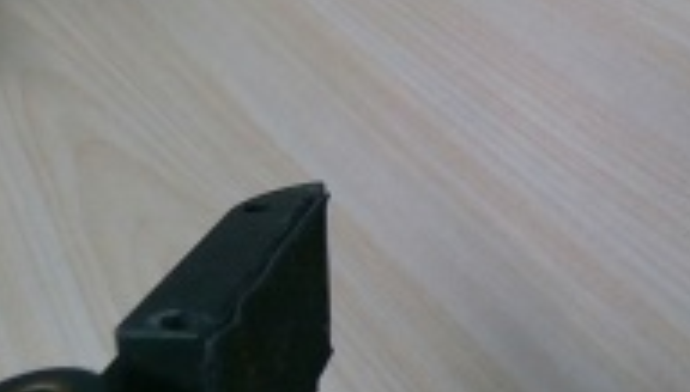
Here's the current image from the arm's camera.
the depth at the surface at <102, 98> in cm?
roughly 23.3 cm
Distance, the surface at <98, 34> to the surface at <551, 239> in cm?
roughly 16.0 cm
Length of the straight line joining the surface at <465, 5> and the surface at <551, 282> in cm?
roughly 8.2 cm
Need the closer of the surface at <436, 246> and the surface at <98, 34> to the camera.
the surface at <436, 246>
